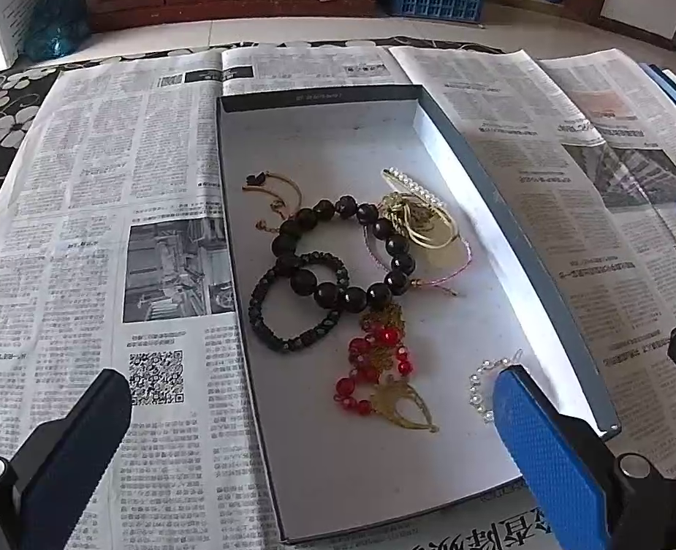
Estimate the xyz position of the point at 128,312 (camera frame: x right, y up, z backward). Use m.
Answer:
(-0.121, -0.023, -0.241)

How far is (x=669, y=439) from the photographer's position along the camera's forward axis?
218 mm

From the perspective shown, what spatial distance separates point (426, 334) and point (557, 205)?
17.4 cm

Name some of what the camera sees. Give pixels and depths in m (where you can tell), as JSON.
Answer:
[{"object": "round pearl clip", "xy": [478, 385], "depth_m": 0.234}, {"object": "large black bead bracelet", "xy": [391, 246]}, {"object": "gold pendant", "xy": [373, 355], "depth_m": 0.238}, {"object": "shallow dark-rimmed box", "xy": [533, 246]}, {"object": "smaller black bracelet", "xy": [292, 342]}]

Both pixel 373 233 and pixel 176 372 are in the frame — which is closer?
pixel 176 372

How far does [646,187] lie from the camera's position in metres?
0.37

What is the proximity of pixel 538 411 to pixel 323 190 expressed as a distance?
0.25 m

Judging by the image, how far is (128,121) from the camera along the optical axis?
34.7 cm

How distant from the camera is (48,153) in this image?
0.32 m

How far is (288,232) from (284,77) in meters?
0.21

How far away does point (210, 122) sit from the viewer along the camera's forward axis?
35.0 centimetres

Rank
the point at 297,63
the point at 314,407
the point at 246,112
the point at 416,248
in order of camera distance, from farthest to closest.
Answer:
1. the point at 297,63
2. the point at 246,112
3. the point at 416,248
4. the point at 314,407

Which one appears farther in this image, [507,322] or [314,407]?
[507,322]

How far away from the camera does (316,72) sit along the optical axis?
418mm

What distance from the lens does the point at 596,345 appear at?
25.8 centimetres

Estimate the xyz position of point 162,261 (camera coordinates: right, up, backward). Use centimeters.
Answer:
(-10.8, 0.8, -26.4)

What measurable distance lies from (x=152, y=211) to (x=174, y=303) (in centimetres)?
8.0

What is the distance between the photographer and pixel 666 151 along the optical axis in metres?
0.43
